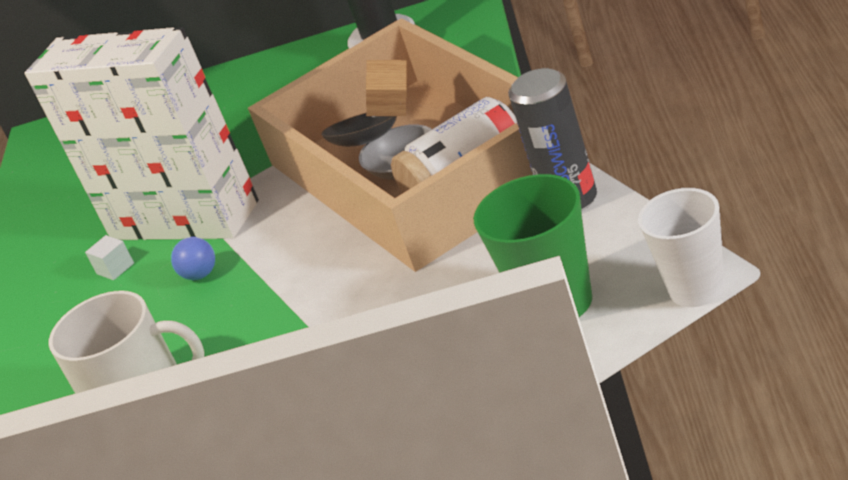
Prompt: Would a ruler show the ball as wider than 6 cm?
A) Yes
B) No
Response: B) No

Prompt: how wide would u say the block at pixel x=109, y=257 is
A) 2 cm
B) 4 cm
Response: B) 4 cm

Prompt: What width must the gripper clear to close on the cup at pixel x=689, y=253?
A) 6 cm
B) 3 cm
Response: A) 6 cm

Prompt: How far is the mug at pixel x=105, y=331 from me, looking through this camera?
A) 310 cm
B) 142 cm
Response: B) 142 cm

